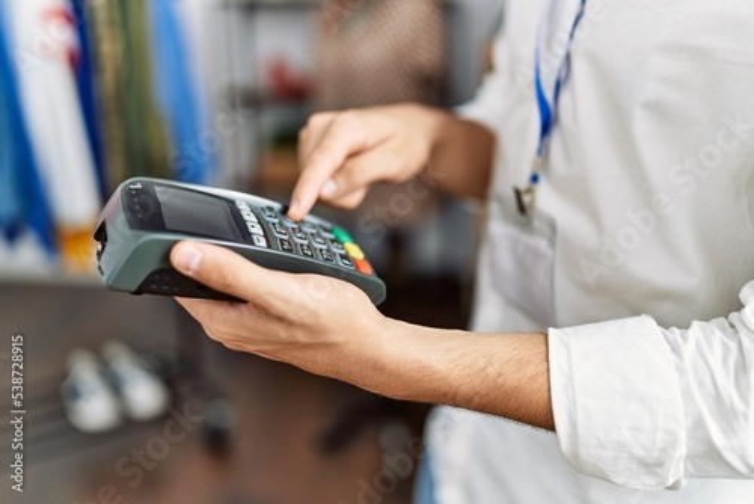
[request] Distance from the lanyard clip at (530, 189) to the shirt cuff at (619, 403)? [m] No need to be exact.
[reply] About 0.22 m, straight-line.
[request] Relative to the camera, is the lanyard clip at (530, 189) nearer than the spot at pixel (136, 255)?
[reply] no
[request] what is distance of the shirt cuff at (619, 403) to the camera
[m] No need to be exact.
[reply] I'd estimate 0.65 m.
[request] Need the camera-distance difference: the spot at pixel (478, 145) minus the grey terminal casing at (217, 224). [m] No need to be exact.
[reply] By about 0.29 m.
